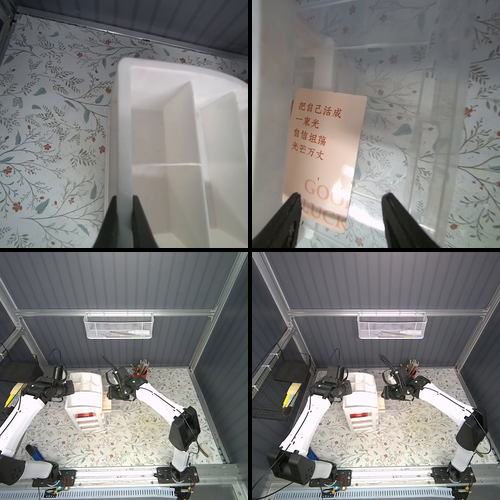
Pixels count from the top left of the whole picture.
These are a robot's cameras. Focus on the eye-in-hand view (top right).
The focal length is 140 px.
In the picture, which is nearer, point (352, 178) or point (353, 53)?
point (352, 178)

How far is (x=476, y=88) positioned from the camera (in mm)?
252

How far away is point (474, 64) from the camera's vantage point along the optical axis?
0.252 metres

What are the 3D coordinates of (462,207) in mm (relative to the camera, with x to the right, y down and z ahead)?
(129, 121, 257)

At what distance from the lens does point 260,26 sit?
69 mm

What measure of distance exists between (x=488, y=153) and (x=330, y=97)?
24.4 cm

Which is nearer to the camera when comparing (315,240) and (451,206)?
(451,206)

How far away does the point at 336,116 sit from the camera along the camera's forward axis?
5.66 inches

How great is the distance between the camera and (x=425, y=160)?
267 mm

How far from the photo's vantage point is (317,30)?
310 mm

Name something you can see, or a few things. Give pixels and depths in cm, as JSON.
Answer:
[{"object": "pale peach postcard", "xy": [323, 150], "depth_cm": 14.5}]

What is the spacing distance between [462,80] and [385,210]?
23.4 cm

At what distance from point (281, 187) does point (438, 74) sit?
0.270m

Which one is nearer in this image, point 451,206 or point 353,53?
point 451,206

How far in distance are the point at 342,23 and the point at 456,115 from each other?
0.922 feet

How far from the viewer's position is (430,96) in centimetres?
26.5

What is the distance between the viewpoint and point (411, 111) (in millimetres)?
271

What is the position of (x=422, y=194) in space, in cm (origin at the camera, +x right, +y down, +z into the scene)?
(7.6, 11.4, 26.8)
